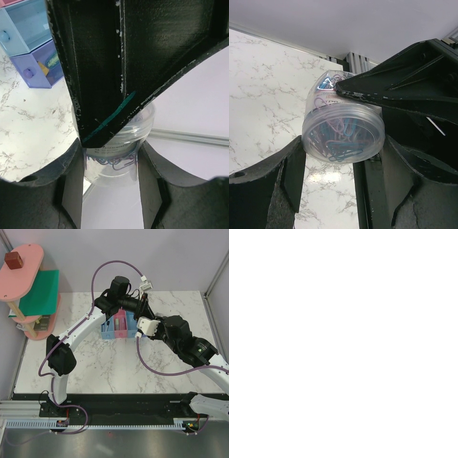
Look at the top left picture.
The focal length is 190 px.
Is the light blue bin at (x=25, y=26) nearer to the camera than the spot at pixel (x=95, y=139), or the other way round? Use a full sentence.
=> Of the spot at pixel (x=95, y=139) and the light blue bin at (x=25, y=26), the one in front from the camera's view is the spot at pixel (x=95, y=139).
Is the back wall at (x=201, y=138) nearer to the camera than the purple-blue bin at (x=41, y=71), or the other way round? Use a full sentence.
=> Of the purple-blue bin at (x=41, y=71) and the back wall at (x=201, y=138), the one in front from the camera's view is the purple-blue bin.
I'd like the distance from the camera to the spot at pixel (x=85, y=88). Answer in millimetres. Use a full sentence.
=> The spot at pixel (x=85, y=88) lies at roughly 84mm from the camera.
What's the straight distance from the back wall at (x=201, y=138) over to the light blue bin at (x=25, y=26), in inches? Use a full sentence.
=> The segment joining the back wall at (x=201, y=138) and the light blue bin at (x=25, y=26) has a length of 25.6in.
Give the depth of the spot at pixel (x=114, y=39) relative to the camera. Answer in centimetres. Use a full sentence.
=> In camera coordinates, the spot at pixel (x=114, y=39) has a depth of 7.0cm.
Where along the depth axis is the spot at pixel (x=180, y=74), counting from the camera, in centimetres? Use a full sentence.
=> The spot at pixel (x=180, y=74) lies at roughly 7.6cm from the camera.
